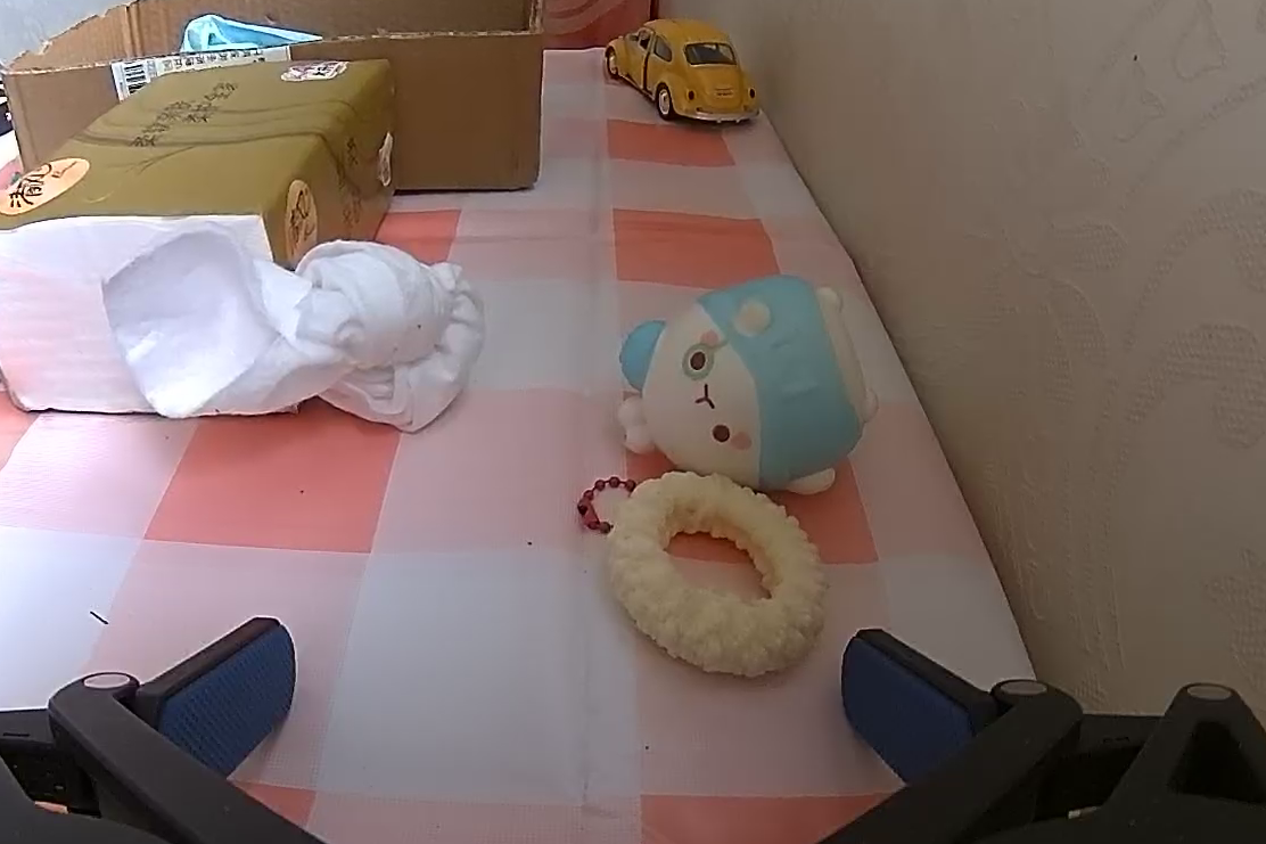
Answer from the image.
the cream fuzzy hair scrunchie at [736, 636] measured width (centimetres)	4.5
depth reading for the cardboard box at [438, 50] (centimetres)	27.8
